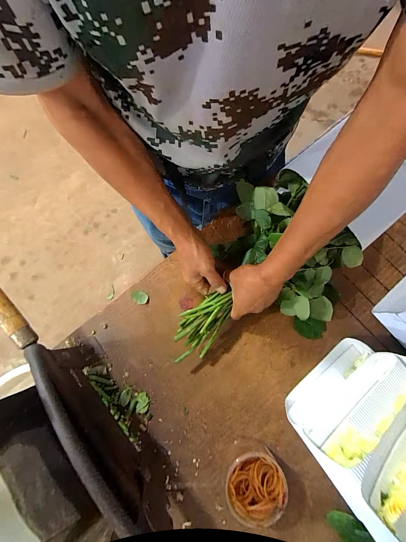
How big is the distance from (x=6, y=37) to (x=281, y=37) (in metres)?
0.224

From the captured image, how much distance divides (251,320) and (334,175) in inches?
12.56

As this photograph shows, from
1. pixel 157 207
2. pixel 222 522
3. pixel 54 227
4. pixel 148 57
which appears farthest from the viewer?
pixel 54 227

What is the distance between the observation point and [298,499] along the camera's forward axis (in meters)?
0.430

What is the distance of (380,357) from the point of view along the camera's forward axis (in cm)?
40.7

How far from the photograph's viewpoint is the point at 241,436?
461 millimetres

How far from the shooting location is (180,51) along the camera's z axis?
203 millimetres

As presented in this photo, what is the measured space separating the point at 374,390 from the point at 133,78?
1.714 ft

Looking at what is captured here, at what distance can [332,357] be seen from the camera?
492 mm

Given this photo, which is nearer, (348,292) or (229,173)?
(229,173)

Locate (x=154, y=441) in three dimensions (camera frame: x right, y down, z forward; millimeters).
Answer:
(-90, 315, 456)

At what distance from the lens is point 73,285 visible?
1.210m

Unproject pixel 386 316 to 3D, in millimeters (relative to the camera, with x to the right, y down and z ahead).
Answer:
(354, 87, 476)

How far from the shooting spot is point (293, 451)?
0.461 meters

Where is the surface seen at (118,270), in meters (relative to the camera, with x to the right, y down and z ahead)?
(-0.421, -0.004, 1.228)

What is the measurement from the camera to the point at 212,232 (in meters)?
0.555

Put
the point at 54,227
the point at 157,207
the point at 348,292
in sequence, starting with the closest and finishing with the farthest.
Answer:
the point at 157,207, the point at 348,292, the point at 54,227

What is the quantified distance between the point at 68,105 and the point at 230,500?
591 mm

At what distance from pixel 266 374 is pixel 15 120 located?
5.622ft

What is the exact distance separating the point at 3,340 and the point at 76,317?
14.22 inches

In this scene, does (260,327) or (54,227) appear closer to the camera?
(260,327)

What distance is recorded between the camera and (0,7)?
0.184 meters

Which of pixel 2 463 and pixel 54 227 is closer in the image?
pixel 2 463
